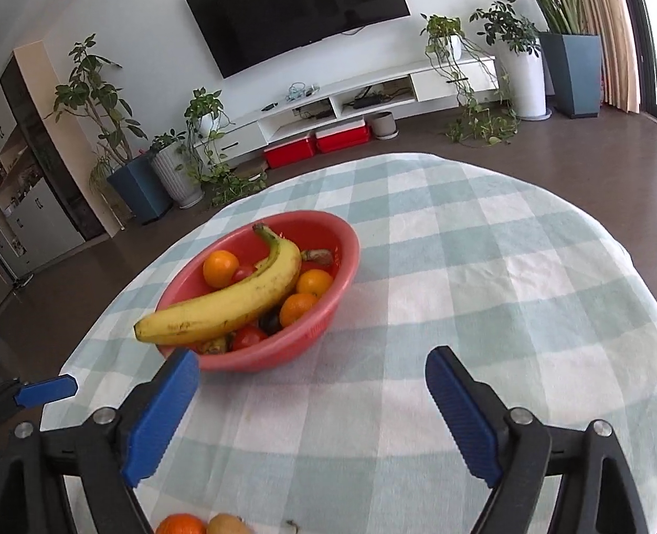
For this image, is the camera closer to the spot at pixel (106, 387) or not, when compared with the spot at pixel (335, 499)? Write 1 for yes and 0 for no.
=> 0
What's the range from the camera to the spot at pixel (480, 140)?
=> 1522 mm
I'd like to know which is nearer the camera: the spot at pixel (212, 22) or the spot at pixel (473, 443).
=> the spot at pixel (473, 443)
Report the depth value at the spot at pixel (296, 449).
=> 189 mm
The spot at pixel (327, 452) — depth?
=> 181 mm
